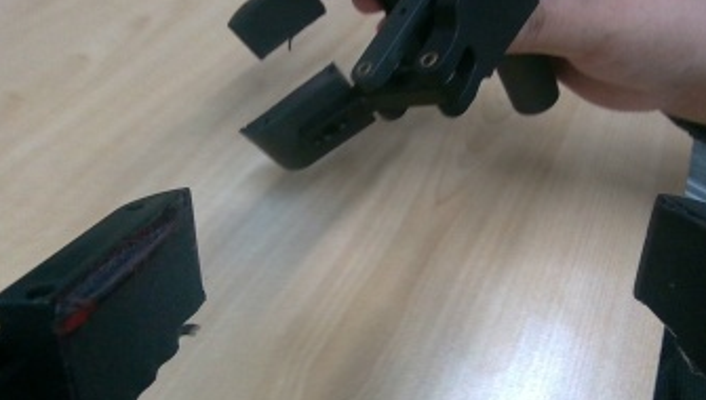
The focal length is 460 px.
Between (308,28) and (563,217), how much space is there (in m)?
0.208

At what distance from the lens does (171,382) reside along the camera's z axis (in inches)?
7.15

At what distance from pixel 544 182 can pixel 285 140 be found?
172mm

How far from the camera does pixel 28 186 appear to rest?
0.734 ft

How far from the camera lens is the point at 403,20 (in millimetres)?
137

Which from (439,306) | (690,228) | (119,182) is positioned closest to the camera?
(690,228)

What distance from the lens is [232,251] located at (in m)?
0.216

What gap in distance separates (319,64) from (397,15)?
0.535 ft

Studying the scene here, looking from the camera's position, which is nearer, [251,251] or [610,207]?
[251,251]

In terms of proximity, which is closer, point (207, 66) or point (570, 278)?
point (570, 278)

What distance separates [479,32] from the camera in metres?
0.135

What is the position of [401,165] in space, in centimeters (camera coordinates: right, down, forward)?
(2.8, -2.0, 25.7)

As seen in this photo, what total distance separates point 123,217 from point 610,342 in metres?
0.215

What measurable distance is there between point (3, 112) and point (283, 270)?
0.174 metres

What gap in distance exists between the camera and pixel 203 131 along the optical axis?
0.836 ft

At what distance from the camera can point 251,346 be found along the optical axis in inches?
7.57

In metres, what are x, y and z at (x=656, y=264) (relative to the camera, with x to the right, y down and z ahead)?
(0.058, 0.012, 0.085)

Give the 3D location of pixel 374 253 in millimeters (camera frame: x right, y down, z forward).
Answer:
(10, 26, 223)

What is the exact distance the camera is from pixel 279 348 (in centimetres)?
19.3

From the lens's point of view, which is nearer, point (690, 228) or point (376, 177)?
point (690, 228)

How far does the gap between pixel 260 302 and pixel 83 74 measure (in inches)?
6.95

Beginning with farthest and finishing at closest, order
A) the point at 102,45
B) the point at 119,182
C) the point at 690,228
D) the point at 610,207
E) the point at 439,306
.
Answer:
the point at 102,45 > the point at 610,207 > the point at 119,182 > the point at 439,306 > the point at 690,228

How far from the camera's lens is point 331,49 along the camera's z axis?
0.307 metres
